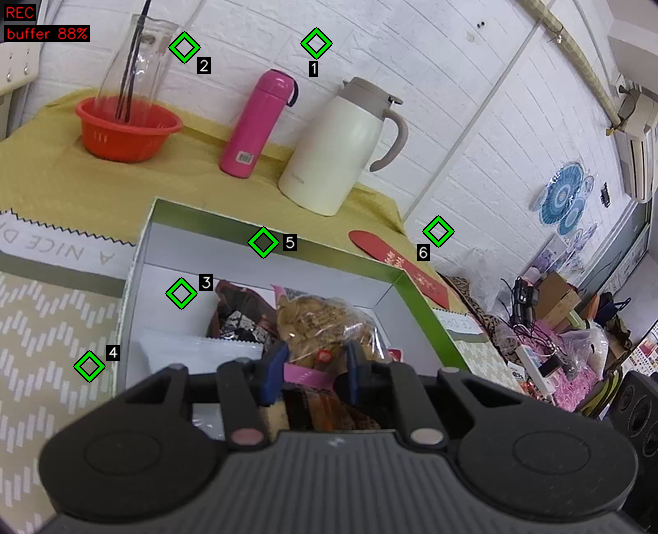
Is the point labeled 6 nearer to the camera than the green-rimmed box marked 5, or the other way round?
the green-rimmed box marked 5
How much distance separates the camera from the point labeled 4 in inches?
approximately 5.6 inches
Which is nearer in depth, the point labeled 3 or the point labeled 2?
the point labeled 3
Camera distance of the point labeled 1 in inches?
approximately 17.6 inches
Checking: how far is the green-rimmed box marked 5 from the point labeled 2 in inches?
approximately 16.8 inches
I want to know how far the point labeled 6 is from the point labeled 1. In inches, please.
approximately 24.8 inches
